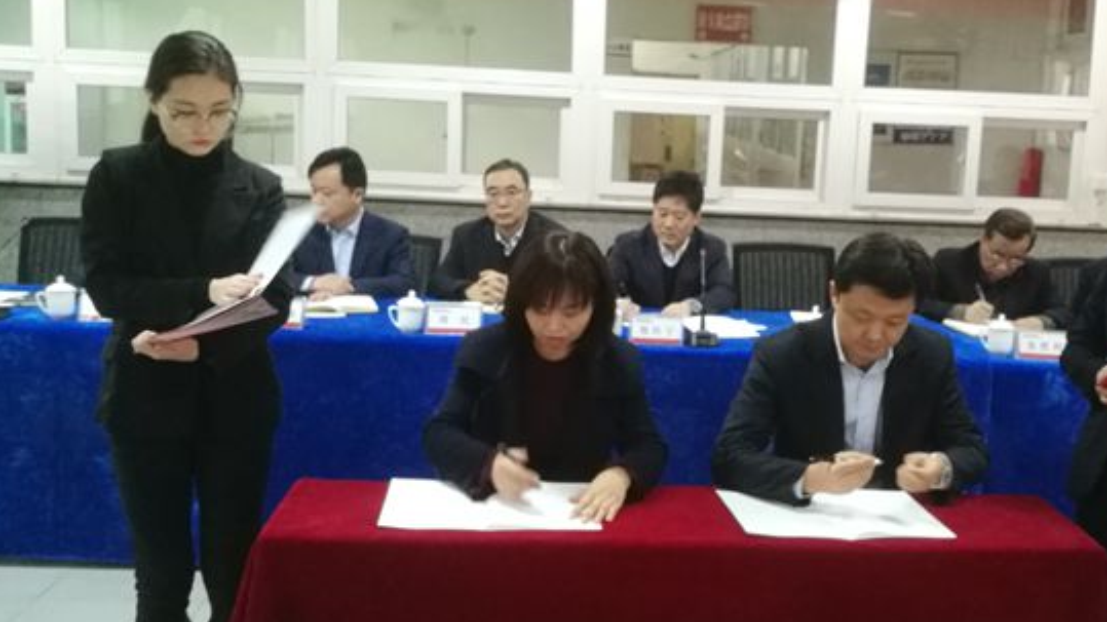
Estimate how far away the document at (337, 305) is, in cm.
451.7
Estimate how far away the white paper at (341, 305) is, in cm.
451.7
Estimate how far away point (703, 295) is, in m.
4.11
